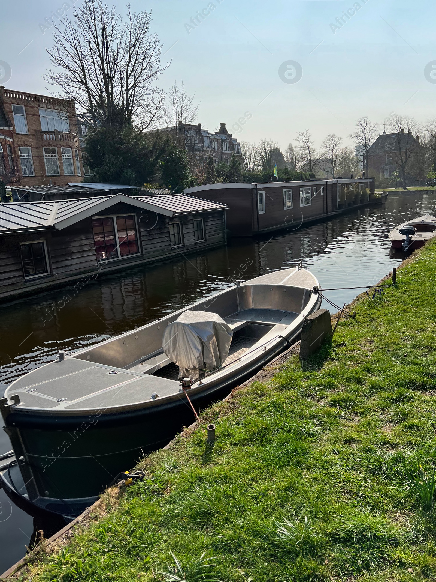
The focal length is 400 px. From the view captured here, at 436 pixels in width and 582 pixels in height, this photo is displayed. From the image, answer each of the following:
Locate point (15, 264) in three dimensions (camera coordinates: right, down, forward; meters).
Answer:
(-7.37, -0.96, 14.71)

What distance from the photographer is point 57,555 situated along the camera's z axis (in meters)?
3.26

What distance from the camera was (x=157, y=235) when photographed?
2117 cm

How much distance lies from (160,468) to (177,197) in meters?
21.1

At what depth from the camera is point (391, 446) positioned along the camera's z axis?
4.11 m

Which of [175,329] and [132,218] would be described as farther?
[132,218]

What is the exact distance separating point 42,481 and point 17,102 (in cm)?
3797

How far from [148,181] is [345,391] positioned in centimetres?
2910

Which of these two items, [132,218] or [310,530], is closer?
[310,530]

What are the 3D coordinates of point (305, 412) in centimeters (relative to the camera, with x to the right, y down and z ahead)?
(107, 149, 496)

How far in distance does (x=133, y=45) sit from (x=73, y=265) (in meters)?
24.1

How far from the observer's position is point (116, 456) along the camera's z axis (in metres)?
5.46

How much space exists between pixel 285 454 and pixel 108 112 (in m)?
32.7

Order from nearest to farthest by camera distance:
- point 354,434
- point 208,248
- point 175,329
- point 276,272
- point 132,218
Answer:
point 354,434 → point 175,329 → point 276,272 → point 132,218 → point 208,248

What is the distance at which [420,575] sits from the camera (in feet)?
8.92

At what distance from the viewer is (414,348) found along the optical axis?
6.37 m

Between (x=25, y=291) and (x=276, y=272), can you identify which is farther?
(x=25, y=291)

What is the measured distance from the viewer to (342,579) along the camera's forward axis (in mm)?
2768

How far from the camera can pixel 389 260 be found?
19281 millimetres

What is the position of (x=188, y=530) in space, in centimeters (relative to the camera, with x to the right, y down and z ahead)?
(-24, 199, 337)

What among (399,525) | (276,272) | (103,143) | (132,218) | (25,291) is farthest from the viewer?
(103,143)

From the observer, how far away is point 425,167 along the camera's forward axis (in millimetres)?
74625

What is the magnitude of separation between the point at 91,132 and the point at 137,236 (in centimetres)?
1391
